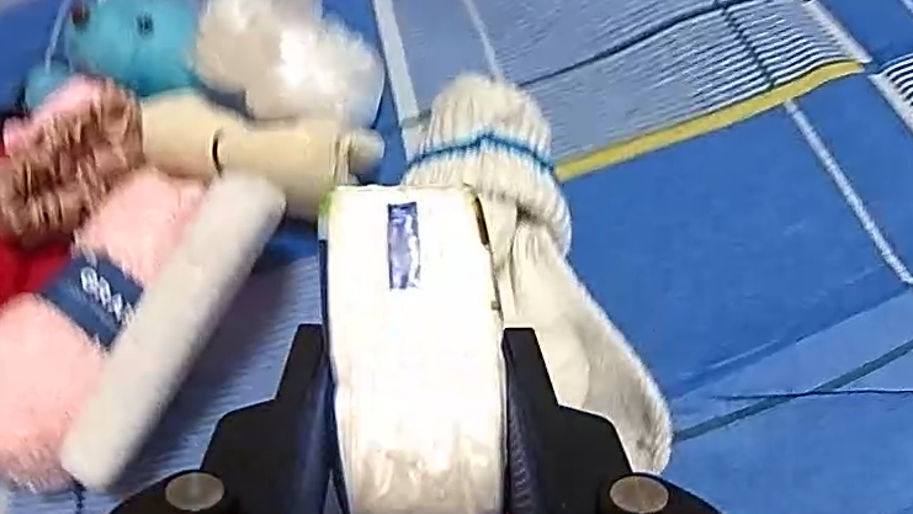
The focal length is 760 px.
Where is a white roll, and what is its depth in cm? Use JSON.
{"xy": [413, 301], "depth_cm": 11.2}
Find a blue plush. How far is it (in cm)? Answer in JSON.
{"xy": [125, 40], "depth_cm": 30.3}
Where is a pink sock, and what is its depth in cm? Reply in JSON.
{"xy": [36, 356], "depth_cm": 20.6}
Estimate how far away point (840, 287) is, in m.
0.195
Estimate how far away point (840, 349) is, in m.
0.183
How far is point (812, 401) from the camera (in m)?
0.176
